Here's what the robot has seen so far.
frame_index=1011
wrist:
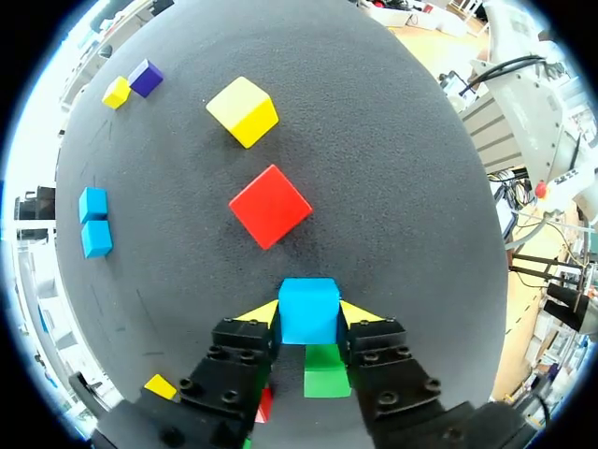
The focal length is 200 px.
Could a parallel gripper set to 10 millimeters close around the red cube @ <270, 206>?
no
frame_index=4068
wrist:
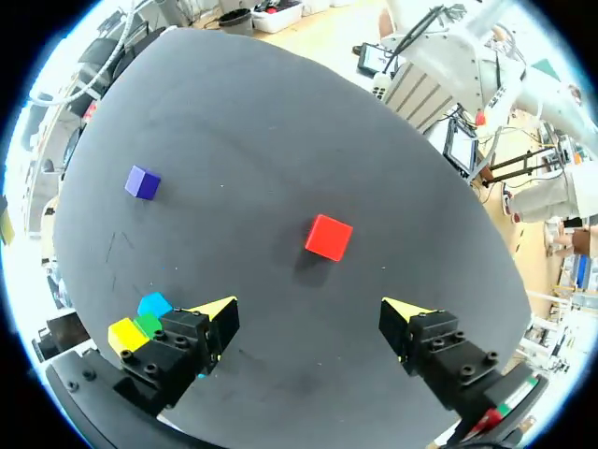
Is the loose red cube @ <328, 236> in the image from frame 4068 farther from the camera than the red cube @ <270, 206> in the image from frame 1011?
yes
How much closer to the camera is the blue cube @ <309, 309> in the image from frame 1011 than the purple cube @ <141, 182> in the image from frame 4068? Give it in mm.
58
